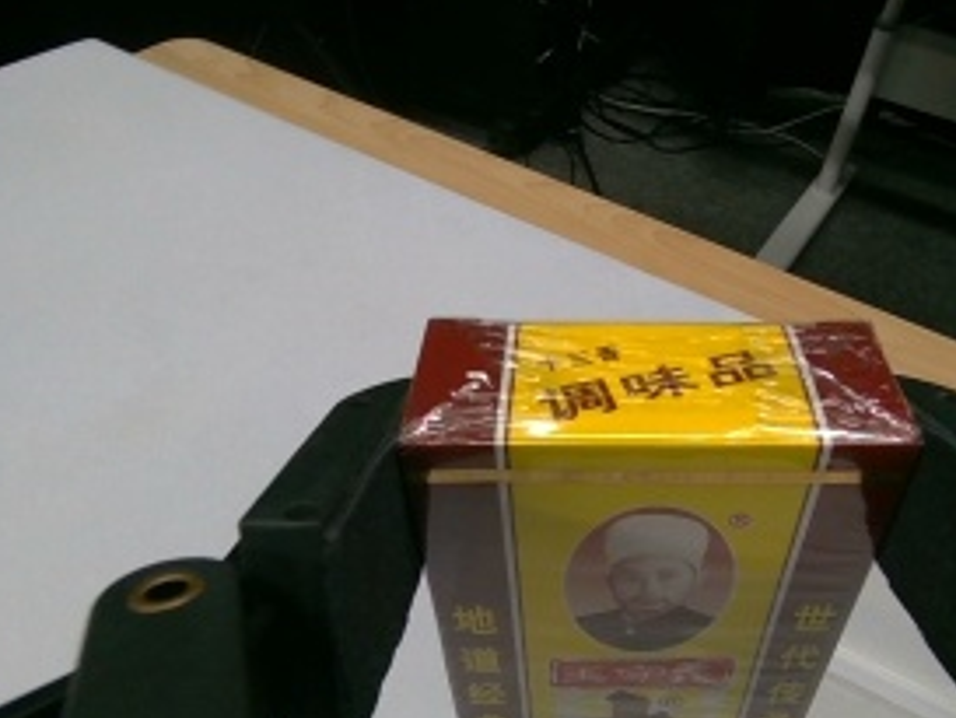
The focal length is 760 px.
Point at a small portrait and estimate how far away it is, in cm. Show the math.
Position in the image: (653, 565)
Endpoints: (569, 579), (730, 579)
Size in the image = 730 - 569 = 161 px
Physical size ≈ 1.9 cm
Depth = focal length · physical size / size in the image = 760 · 1.9 / 161 = 9.0 cm
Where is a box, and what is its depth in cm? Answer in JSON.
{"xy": [660, 467], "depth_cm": 7.6}
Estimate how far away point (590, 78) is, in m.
1.85
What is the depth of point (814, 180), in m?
1.75
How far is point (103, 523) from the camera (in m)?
0.27
